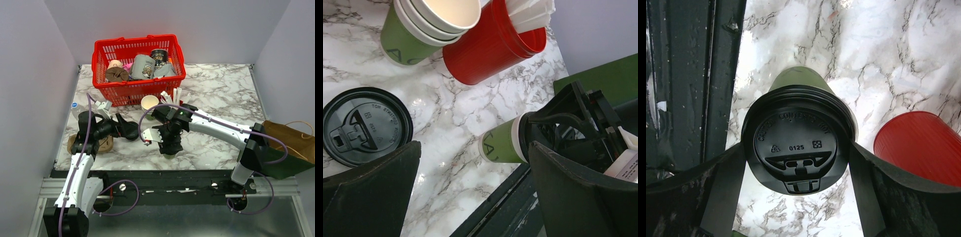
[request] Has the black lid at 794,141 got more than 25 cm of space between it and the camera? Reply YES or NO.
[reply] NO.
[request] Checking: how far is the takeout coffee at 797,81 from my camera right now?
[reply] 16.9 cm.
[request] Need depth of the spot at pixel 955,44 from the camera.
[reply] 22.5 cm.
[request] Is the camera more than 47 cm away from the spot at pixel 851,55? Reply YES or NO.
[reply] NO.
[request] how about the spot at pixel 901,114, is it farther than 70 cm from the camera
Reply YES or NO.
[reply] NO.
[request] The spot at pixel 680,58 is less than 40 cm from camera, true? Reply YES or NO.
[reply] YES.
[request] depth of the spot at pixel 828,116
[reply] 13.0 cm.
